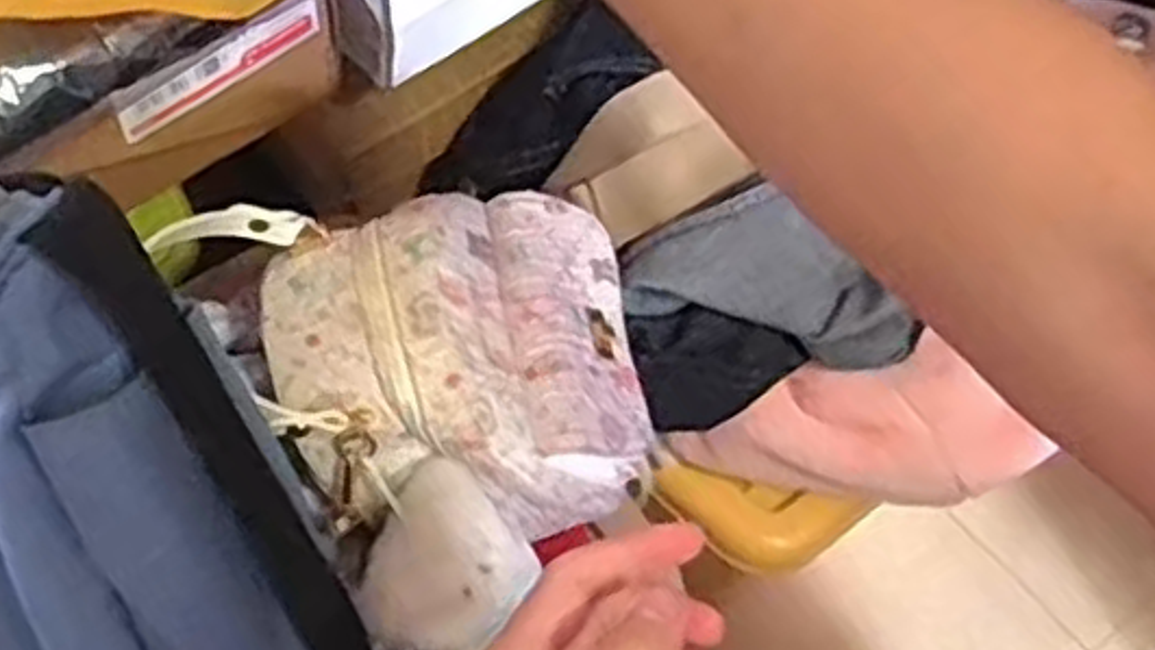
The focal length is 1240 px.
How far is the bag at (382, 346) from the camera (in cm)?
56.4
